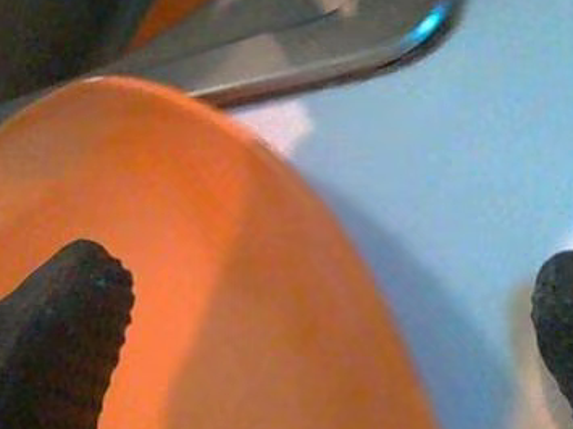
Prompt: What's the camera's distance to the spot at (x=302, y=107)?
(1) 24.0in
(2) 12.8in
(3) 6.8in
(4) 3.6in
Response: 3

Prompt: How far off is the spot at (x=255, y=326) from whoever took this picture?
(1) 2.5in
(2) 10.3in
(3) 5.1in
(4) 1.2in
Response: 3

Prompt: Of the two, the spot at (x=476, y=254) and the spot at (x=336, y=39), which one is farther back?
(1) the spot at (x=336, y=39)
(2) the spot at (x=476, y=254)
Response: 1

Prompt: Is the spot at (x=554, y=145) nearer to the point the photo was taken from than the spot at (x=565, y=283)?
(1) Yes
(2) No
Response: 2

